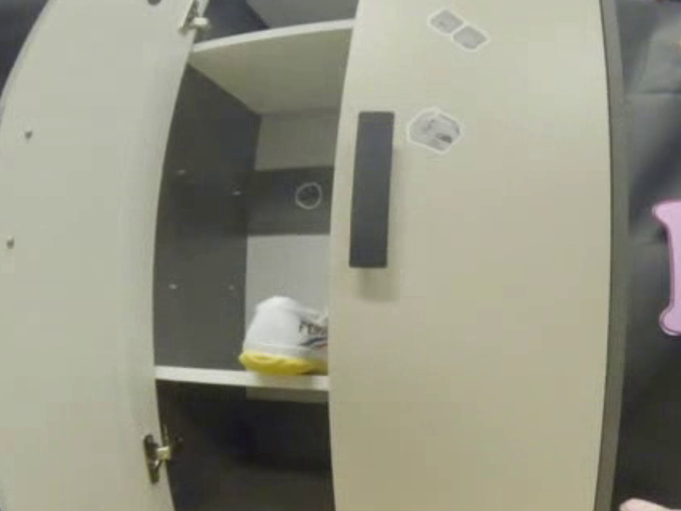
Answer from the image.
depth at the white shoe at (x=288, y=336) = 474 millimetres
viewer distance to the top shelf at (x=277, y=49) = 628 millimetres
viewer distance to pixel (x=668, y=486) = 776 millimetres
